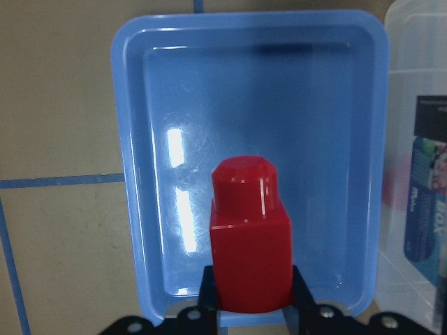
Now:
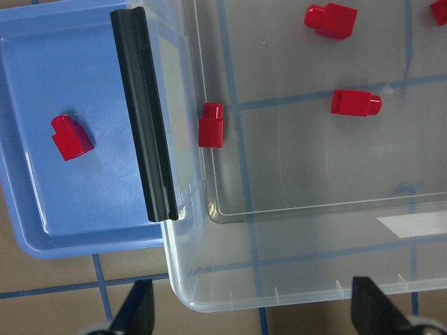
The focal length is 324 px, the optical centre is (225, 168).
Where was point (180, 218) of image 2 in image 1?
out of view
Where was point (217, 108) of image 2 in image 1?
hidden
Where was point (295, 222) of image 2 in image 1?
out of view
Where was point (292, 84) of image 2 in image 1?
out of view
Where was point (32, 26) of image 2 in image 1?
[196, 38]
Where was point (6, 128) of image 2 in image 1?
[143, 166]
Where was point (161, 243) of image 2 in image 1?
hidden
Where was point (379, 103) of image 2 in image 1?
out of view
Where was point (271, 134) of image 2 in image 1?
out of view
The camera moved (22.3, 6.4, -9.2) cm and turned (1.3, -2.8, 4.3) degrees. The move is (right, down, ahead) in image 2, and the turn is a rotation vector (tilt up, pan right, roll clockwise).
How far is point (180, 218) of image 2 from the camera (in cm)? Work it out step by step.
Same point in image 1: out of view, so can't triangulate
Depth by eye ≈ 30.3 cm
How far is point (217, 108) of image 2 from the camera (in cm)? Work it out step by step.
Same point in image 1: hidden, so can't triangulate
Depth by eye ≈ 40.9 cm
